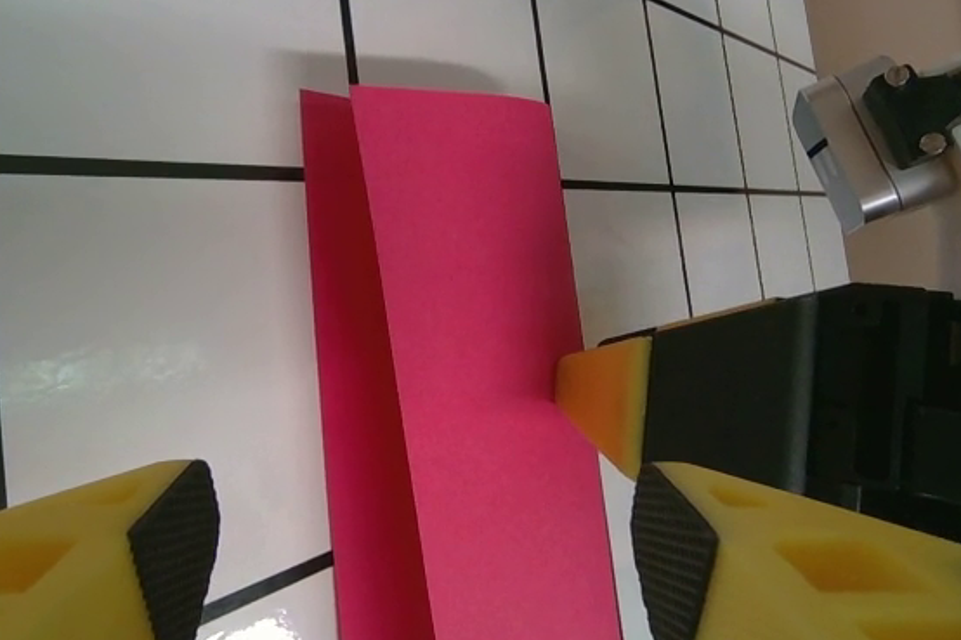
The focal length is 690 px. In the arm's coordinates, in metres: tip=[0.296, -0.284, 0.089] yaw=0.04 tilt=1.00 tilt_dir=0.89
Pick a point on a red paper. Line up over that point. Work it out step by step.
Red paper: pixel (465, 498)
Spot straight below the gripper: (160, 457)
Gap right in the image ≈ 0.089 m
Gap up in the image ≈ -0.016 m
Image right, in the arm's axes = (cos(yaw), sin(yaw)) = (cos(0.04), sin(0.04)) = (0.999, 0.040)
Image up, in the arm's axes = (-sin(yaw), cos(yaw)) = (-0.040, 0.999)
Move = gap right × image right + gap up × image up = 0.089 × (0.999, 0.040) + (-0.016) × (-0.040, 0.999) = (0.090, -0.012) m
Target = tip + move = (0.296, -0.284) + (0.090, -0.012) = (0.386, -0.296) m
Length of the move = √(0.090² + (-0.012)²) = 0.091 m
Already lined up (within 0.02 m)? 0.091 ≥ 0.02, so no
